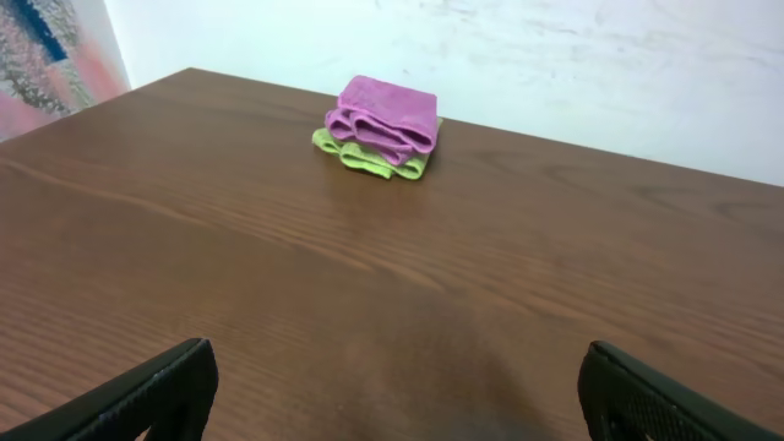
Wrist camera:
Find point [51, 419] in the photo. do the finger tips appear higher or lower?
Higher
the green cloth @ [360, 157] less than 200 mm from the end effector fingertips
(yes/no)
No
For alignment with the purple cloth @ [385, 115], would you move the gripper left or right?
left
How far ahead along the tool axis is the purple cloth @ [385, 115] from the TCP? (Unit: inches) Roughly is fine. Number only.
15
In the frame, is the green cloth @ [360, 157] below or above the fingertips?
Above
